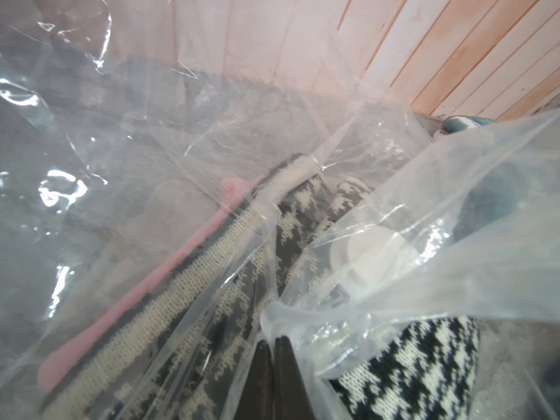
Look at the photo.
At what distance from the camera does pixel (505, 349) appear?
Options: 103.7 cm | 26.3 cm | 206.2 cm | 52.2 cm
26.3 cm

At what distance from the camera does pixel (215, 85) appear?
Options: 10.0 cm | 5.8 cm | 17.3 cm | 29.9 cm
29.9 cm

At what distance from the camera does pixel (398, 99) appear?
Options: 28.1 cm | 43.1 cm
43.1 cm

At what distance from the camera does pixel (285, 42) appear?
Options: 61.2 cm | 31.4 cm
31.4 cm

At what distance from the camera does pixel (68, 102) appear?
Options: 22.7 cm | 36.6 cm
22.7 cm

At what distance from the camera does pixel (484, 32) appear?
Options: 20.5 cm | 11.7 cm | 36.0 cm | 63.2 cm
36.0 cm

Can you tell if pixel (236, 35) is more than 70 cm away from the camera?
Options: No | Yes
No

